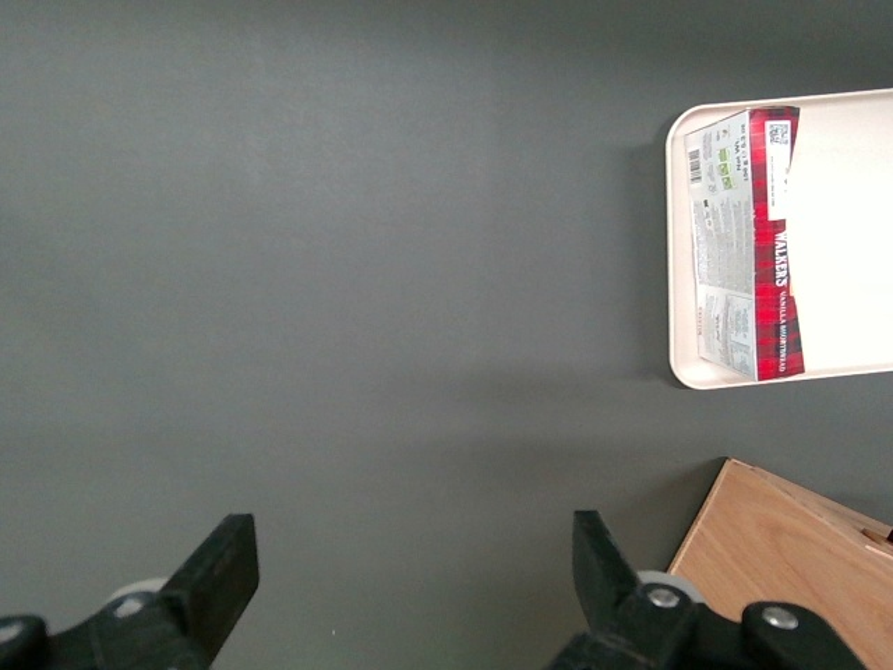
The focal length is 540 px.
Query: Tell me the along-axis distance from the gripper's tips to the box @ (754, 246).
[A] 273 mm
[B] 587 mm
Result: [A] 273 mm
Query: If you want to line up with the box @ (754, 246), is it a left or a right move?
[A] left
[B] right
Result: [B] right
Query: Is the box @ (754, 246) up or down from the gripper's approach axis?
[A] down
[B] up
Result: [B] up
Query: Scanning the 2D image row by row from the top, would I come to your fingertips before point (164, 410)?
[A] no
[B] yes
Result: [A] no
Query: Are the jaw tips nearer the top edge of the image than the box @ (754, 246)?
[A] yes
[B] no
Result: [B] no
